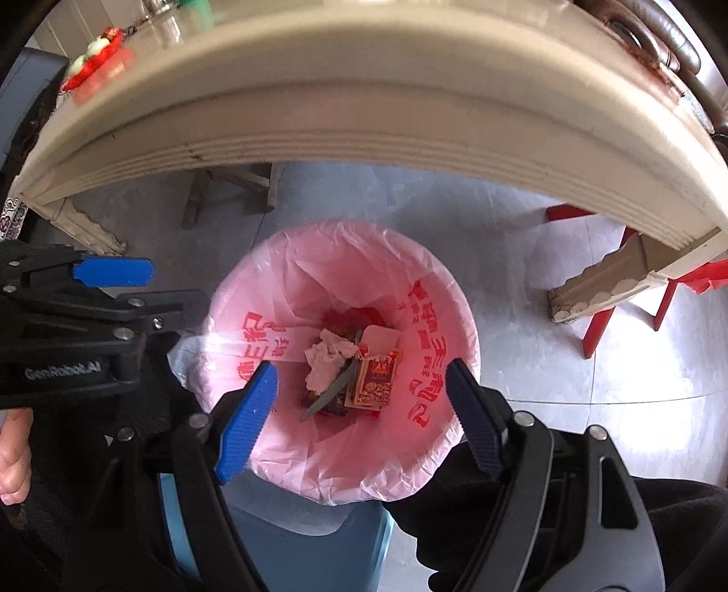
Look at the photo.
closest between the pink plastic bag near 437,291 and the point at 229,254 - the pink plastic bag near 437,291
the crumpled white tissue near 328,360 observed depth - 38.5 cm
3D dist the cream counter near 364,118 to the pink plastic bag near 437,291 - 16.7 cm
sensor-to-cream counter near 364,118 distance - 13.6 cm
depth of the point at 174,225 - 60.8 cm
farther one between the point at 247,367 and the point at 287,62 - the point at 247,367
